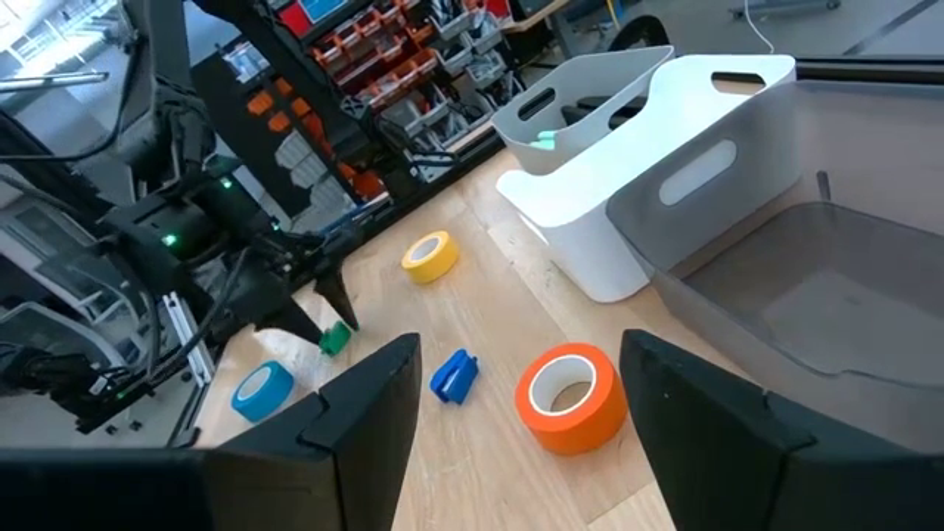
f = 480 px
- Estimate how far from the lens the blue staple remover is.
(1) 16 centimeters
(2) 35 centimeters
- 2
- Judging by the image, how wide do you think the blue staple remover is?
(1) 4 centimeters
(2) 3 centimeters
- 2
- Hey, how wide's the yellow tape seen at (431, 257)?
(1) 11 centimeters
(2) 2 centimeters
(3) 3 centimeters
(4) 6 centimeters
- 4
- Based on this photo, what's the distance between the blue staple remover seen at (453, 376) and the orange tape seen at (571, 429)?
(1) 35 centimeters
(2) 20 centimeters
(3) 7 centimeters
(4) 12 centimeters
- 4
- Is the yellow tape seen at (431, 257) nearer to the camera than the orange tape seen at (571, 429), or the other way round?
(1) the yellow tape
(2) the orange tape
- 2
- Need the blue staple remover's length. A rough figure will do.
- 4 centimeters
